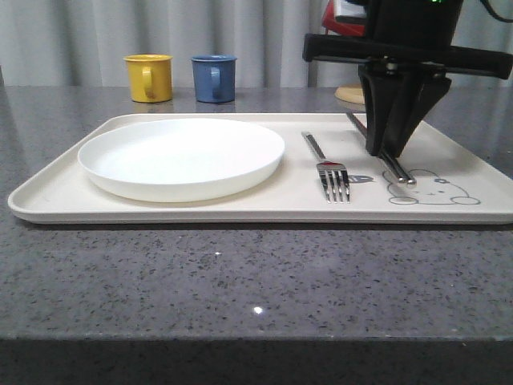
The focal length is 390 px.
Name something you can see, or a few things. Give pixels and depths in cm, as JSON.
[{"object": "yellow enamel mug", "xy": [150, 75], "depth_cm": 60.6}, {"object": "blue enamel mug", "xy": [215, 75], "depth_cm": 60.0}]
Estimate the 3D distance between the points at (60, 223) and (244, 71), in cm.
56.3
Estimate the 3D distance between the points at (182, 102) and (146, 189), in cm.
53.3
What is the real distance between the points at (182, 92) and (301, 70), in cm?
23.6
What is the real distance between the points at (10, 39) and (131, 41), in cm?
22.4
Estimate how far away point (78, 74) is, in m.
0.827
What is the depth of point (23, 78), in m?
0.766
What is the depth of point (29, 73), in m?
0.763
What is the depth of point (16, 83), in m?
0.774
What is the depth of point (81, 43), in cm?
81.2
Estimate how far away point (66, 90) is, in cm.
78.3
